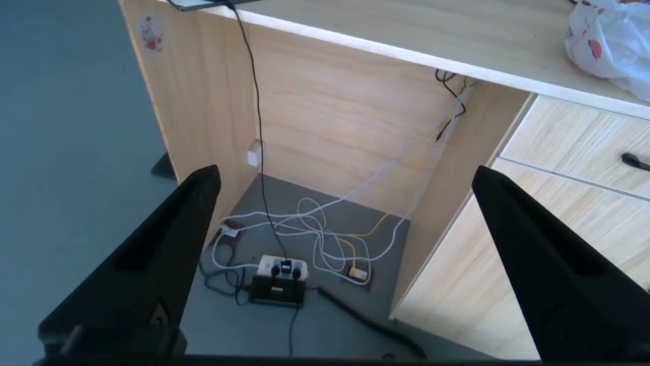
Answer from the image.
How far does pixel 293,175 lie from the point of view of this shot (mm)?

Approximately 1499 mm.

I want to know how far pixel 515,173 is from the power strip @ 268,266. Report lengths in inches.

Close to 35.6 in.

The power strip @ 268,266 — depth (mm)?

I'd estimate 1254 mm.

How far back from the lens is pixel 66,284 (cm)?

Approximately 118.2 cm.

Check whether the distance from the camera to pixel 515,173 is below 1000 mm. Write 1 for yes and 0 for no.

1

